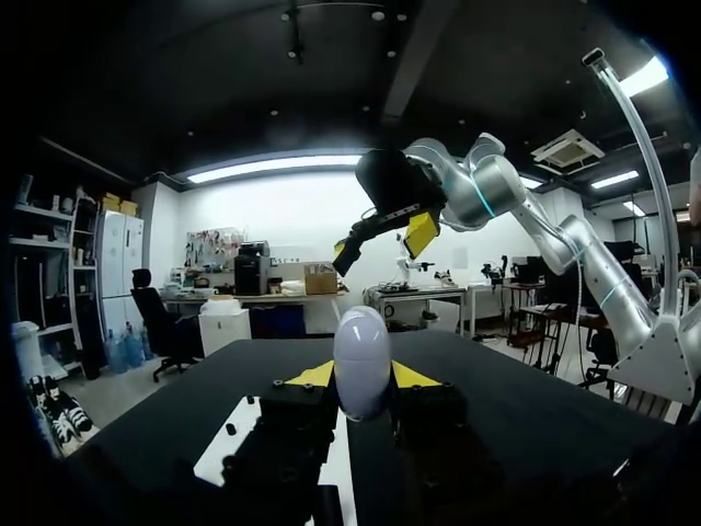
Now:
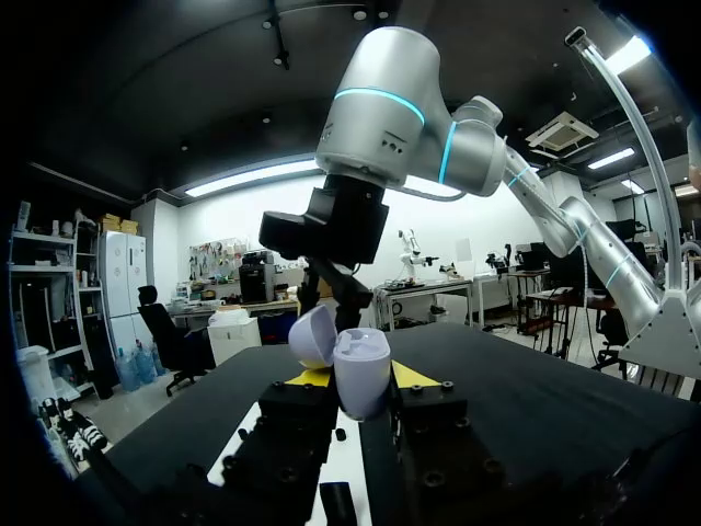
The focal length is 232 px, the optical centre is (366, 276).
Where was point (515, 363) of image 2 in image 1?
[507, 374]
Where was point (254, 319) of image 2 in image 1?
[245, 310]
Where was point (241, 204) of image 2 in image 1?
[242, 194]
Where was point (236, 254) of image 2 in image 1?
[232, 244]
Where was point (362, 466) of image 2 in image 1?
[349, 467]
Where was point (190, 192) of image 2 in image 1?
[192, 178]
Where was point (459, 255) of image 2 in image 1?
[455, 263]
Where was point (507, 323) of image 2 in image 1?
[498, 334]
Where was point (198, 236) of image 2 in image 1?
[197, 222]
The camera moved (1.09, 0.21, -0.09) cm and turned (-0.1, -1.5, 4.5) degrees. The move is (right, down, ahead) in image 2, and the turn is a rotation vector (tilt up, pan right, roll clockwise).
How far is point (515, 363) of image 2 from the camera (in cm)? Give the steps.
Match in image 1: (507, 374)
Lens distortion: too large to triangulate
Estimated depth ≈ 32.8 cm
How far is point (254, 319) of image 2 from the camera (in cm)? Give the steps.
Match in image 1: (245, 310)
Lens distortion: too large to triangulate
Estimated depth ≈ 215.2 cm
